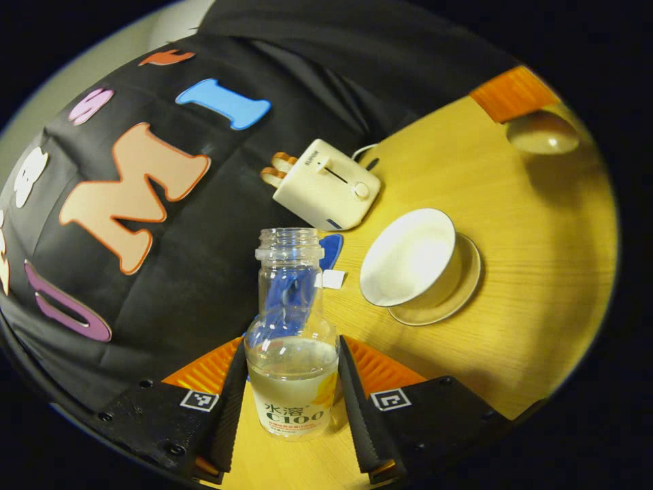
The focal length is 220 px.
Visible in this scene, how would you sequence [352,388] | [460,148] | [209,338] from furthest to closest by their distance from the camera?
[209,338], [460,148], [352,388]

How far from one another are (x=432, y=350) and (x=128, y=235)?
1.790 feet

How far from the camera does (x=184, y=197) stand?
39.2 cm

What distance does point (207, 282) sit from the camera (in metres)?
0.42

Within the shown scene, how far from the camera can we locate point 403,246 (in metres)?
0.15

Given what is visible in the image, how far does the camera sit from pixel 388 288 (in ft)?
0.44

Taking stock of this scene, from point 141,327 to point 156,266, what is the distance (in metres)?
0.18

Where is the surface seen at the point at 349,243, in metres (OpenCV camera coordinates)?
(0.039, -0.003, 0.355)

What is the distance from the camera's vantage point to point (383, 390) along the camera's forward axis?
0.233 feet

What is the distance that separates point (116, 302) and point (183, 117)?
549mm

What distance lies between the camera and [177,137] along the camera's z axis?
373 mm

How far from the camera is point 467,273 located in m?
0.12

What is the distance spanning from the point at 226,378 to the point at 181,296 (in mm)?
419

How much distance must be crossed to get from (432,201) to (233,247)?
1.319ft

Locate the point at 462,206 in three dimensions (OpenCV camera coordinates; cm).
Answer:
(13.8, -4.3, 18.4)

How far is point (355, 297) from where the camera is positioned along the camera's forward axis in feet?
0.80

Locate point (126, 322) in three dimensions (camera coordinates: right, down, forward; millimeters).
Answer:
(-456, 210, 311)

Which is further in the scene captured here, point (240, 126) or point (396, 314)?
point (240, 126)

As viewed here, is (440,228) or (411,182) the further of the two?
(411,182)

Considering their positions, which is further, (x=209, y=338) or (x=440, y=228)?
(x=209, y=338)

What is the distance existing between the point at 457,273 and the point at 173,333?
1.798 ft

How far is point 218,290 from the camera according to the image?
1.415 ft

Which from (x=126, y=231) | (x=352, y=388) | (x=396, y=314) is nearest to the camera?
(x=352, y=388)
